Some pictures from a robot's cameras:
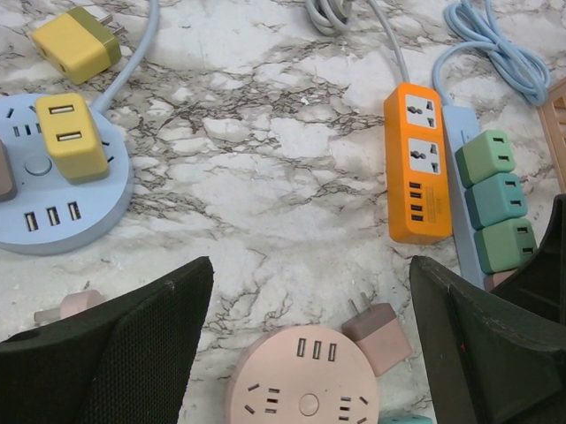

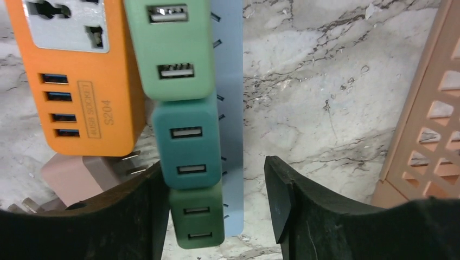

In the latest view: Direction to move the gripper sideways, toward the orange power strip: left.
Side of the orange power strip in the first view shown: right.
